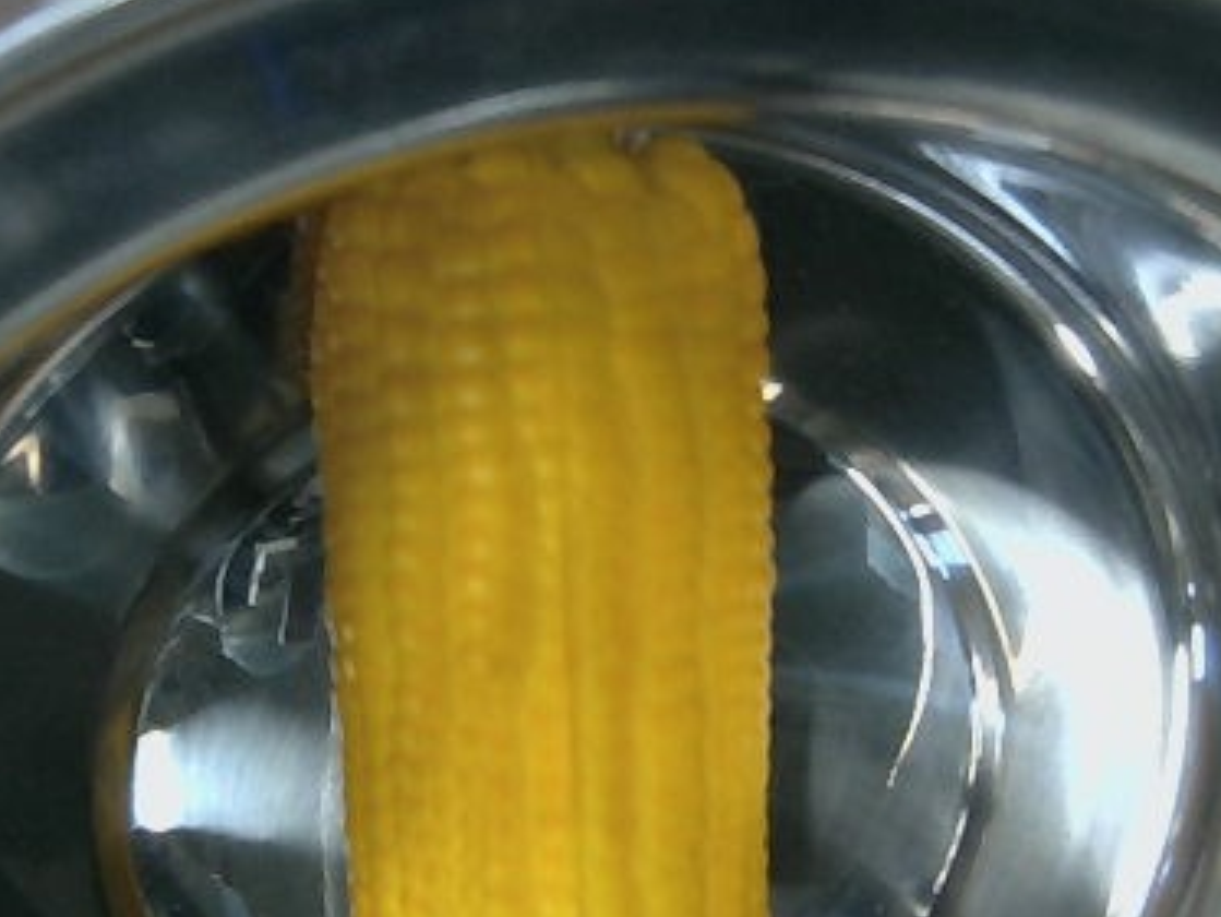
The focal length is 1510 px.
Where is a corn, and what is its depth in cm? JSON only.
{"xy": [541, 306], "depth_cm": 15.1}
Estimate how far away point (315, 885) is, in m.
0.22
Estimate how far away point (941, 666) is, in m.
0.23
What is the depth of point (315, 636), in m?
0.21
